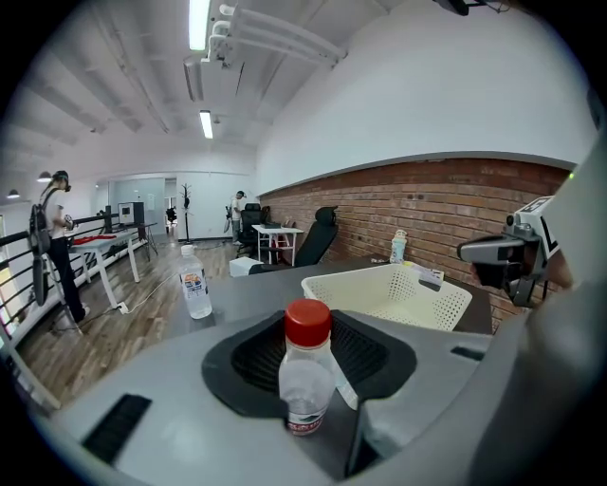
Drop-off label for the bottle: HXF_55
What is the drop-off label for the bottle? HXF_55
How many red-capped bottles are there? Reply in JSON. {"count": 1}
Range to the black office chair at pixel (321,238)? 1.2 metres
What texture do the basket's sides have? They are perforated with many small holes.
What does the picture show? A wide-angle gripper view of a workspace with bottles and a pale basket on a grey table, a brick wall on the right, and people and desks in the background.
the red brick wall at pixel (427,204) or the surface at (188,221) nearer to camera The red brick wall at pixel (427,204)
